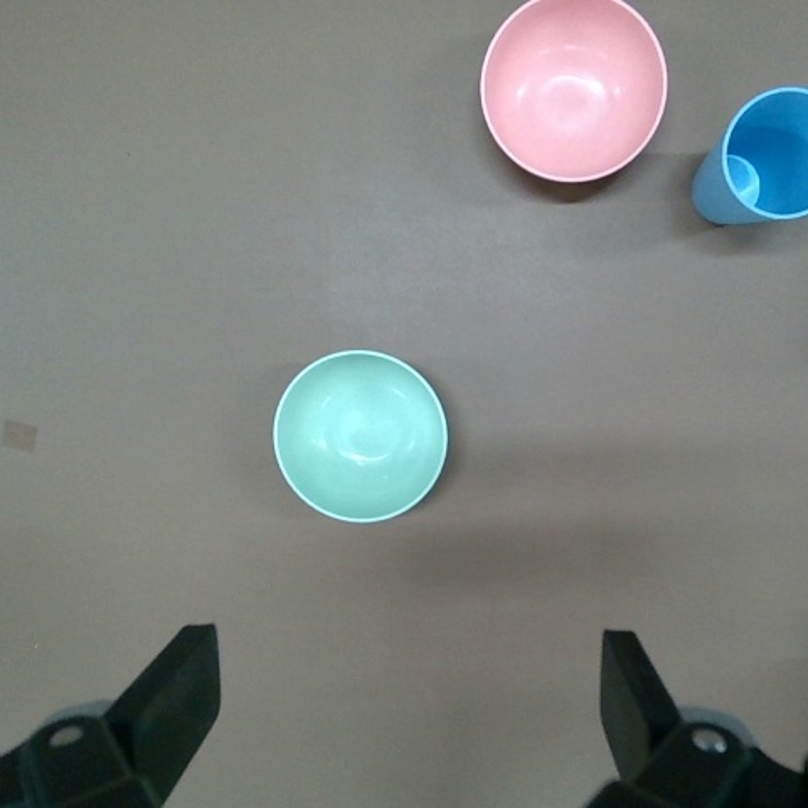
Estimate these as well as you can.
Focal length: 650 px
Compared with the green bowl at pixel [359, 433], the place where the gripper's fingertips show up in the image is lower.
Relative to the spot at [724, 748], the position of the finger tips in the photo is higher.
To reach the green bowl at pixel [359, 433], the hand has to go left.
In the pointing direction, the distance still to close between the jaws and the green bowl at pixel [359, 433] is 38.9 cm.
